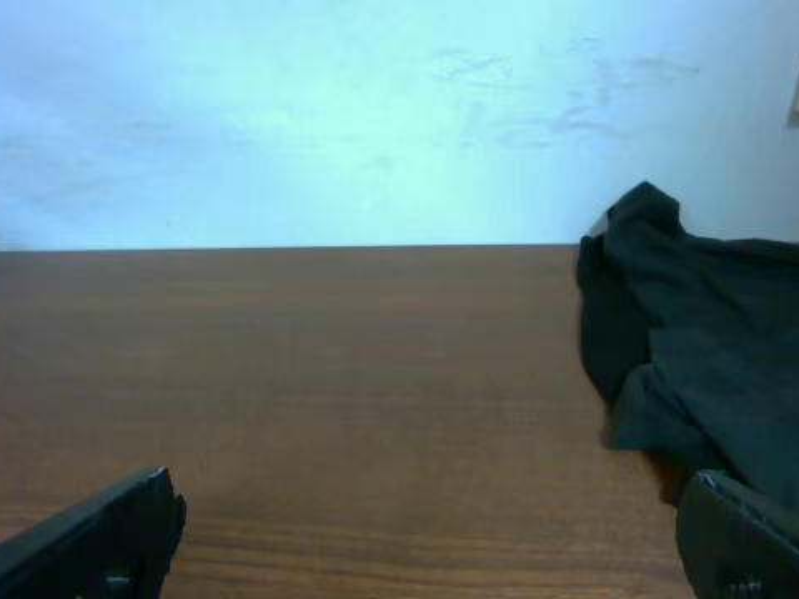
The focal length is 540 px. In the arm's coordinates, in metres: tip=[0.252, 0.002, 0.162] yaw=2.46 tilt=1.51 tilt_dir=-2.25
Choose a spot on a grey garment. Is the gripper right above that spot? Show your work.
Grey garment: at (796, 391)
Going straight down, the gripper lands: below the picture
Error right in the picture ≈ 0.218 m
Error up in the picture ≈ 0.198 m
Picture right, in the arm's axes = (cos(yaw), sin(yaw)) = (cos(2.46), sin(2.46)) = (-0.777, 0.630)
Picture up, in the arm's axes = (-sin(yaw), cos(yaw)) = (-0.630, -0.777)
Move = error right × picture right + error up × picture up = 0.218 × (-0.777, 0.630) + 0.198 × (-0.630, -0.777) = (-0.294, -0.017) m
Target = tip + move = (0.252, 0.002) + (-0.294, -0.017) = (-0.042, -0.015) m
Distance to move = √((-0.294)² + (-0.017)²) = 0.294 m
Lined up (within 0.02 m)? 0.294 ≥ 0.02, so no
